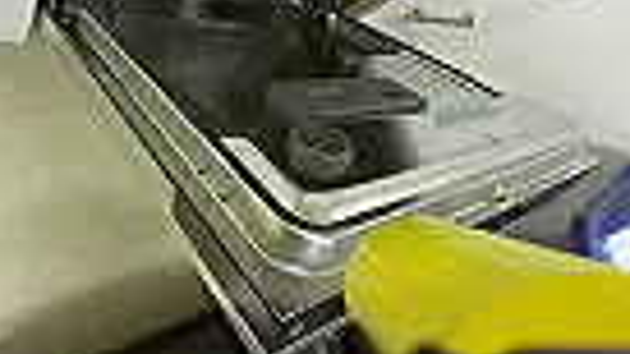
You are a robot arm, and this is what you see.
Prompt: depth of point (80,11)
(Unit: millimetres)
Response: 506 millimetres or so.

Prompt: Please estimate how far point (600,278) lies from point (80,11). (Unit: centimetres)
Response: Roughly 58.9 centimetres.

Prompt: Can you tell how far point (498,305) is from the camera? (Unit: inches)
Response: It's roughly 5.0 inches from the lens.

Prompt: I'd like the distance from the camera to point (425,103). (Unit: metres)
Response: Its depth is about 0.506 metres.

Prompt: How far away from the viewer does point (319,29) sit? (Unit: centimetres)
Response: Roughly 83.1 centimetres.

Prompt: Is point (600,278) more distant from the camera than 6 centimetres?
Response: yes

